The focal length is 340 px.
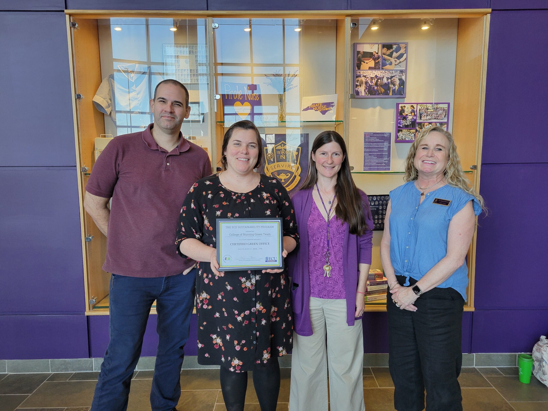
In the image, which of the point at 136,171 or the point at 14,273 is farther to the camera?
the point at 14,273

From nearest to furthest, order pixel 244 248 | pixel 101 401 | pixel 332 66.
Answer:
1. pixel 244 248
2. pixel 101 401
3. pixel 332 66

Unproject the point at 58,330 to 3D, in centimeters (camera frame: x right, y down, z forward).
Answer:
(-174, 100, 272)

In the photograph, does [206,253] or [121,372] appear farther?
[121,372]

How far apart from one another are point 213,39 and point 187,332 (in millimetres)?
2142

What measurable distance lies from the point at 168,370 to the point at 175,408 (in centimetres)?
37

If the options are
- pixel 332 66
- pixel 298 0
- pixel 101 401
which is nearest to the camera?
pixel 101 401

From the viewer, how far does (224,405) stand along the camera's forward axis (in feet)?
7.84

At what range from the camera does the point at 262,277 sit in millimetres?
1672

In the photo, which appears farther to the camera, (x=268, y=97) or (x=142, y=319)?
(x=268, y=97)

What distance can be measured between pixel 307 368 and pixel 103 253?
6.30ft

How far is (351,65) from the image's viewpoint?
287cm

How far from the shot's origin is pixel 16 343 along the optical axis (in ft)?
8.95

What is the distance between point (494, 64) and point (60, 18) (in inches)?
129

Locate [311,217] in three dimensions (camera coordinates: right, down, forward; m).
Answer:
(0.22, 0.07, 1.94)

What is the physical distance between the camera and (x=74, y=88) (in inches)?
101

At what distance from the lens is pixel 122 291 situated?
1.95 metres

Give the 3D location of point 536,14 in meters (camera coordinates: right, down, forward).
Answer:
(1.97, -1.43, 2.54)

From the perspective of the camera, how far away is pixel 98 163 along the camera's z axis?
1.96 m

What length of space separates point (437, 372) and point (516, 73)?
7.48 feet

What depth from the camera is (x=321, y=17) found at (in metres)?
2.55

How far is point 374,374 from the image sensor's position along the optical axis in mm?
2729

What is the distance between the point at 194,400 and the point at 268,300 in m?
1.33
